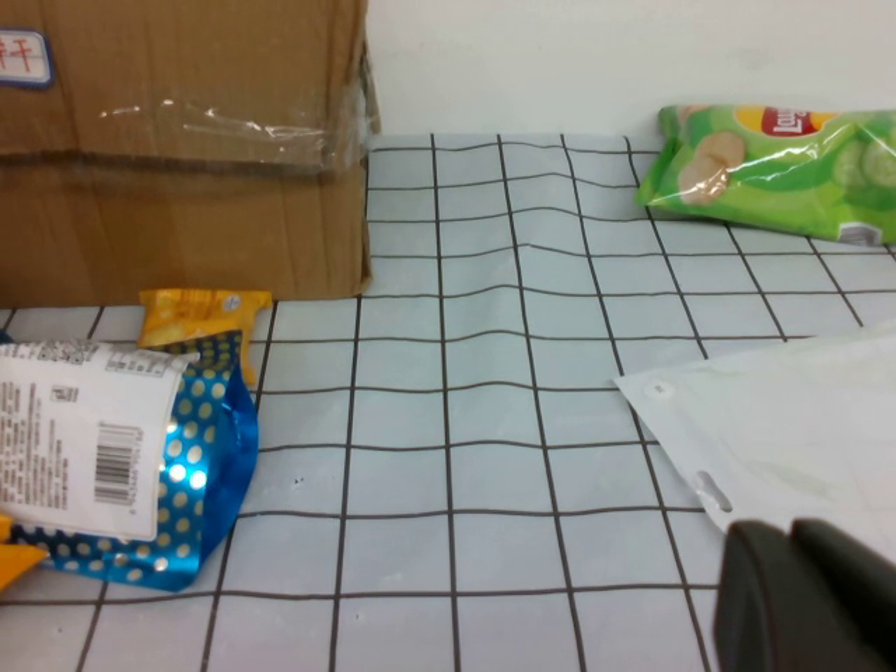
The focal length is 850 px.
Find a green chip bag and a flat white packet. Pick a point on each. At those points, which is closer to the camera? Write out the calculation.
Green chip bag: pixel (776, 168), depth ≈ 54.8 cm
Flat white packet: pixel (784, 434), depth ≈ 44.1 cm
Compare the depths: 44.1 < 54.8
Answer: flat white packet
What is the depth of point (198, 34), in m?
0.37
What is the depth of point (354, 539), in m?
0.38
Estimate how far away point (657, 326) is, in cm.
50.0
